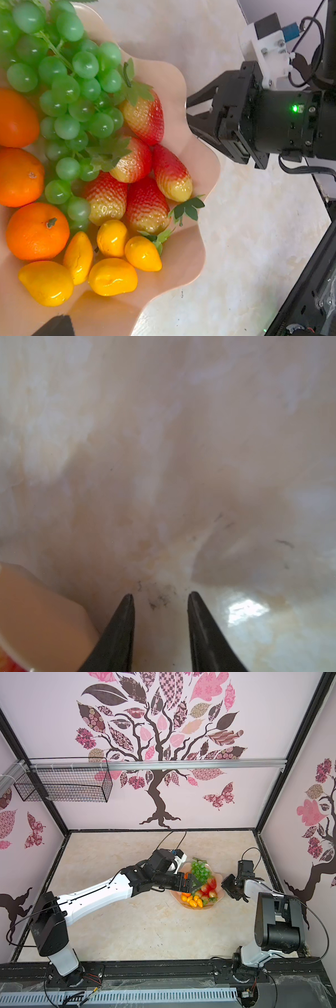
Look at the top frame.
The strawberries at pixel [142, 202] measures 4cm across.
